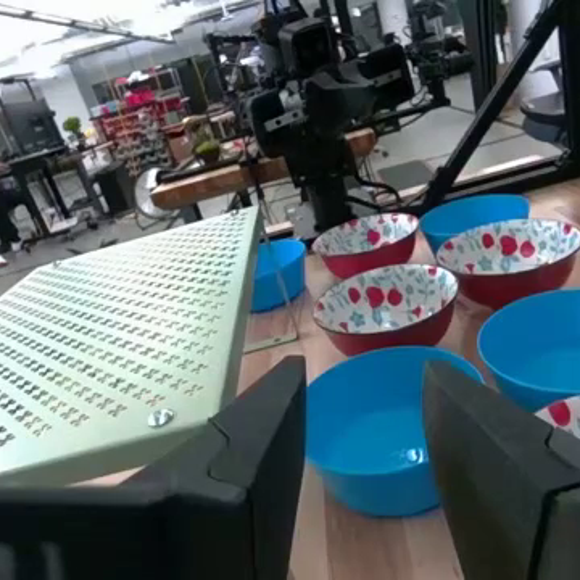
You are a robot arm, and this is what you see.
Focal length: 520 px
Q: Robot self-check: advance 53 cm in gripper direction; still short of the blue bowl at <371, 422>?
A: no
